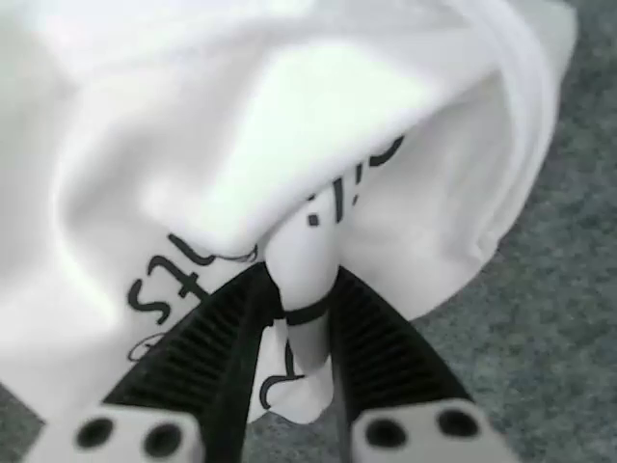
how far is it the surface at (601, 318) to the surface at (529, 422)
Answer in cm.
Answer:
5.1 centimeters
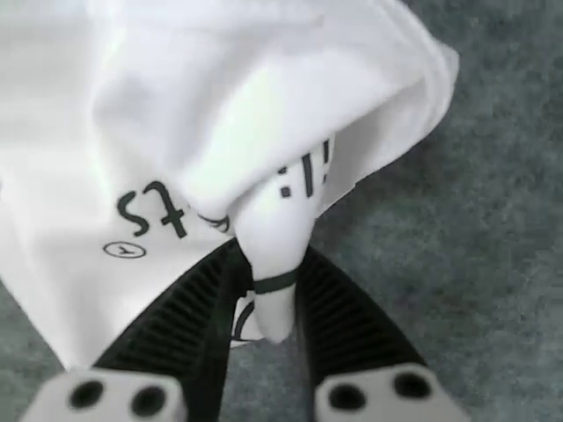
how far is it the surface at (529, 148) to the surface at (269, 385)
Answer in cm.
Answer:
15.9 centimeters
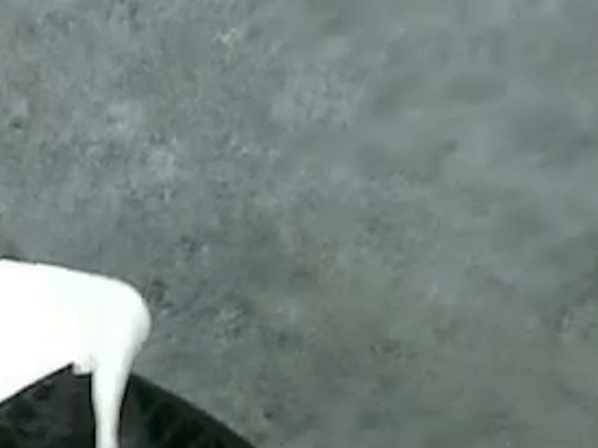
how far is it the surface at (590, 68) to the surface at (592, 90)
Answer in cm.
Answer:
0.4 centimeters
